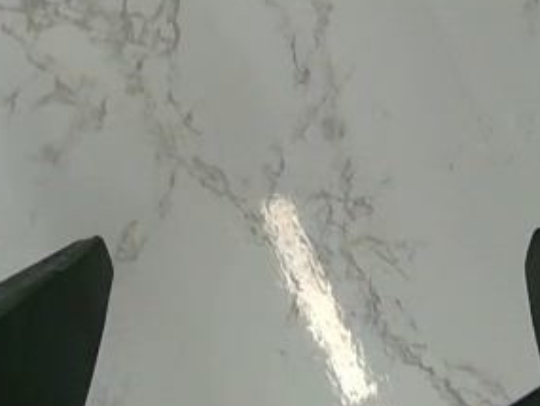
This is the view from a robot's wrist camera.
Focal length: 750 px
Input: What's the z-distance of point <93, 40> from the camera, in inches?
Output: Around 14 in
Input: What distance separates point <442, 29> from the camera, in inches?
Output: Around 15 in
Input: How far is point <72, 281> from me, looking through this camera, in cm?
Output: Around 13 cm
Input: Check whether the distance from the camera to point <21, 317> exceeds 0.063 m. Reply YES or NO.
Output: YES
